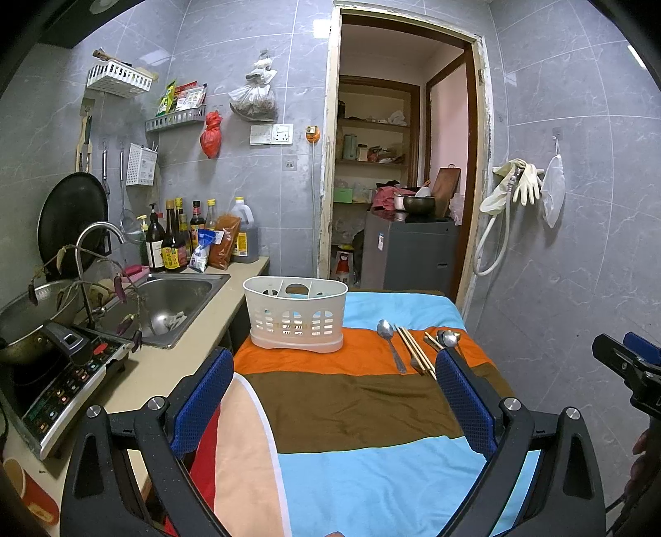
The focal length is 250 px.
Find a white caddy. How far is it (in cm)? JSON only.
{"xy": [295, 317], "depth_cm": 44.0}
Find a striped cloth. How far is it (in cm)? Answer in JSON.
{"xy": [355, 405], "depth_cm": 35.4}
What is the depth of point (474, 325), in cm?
120.2
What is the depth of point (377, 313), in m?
0.619
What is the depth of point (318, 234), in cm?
102.8
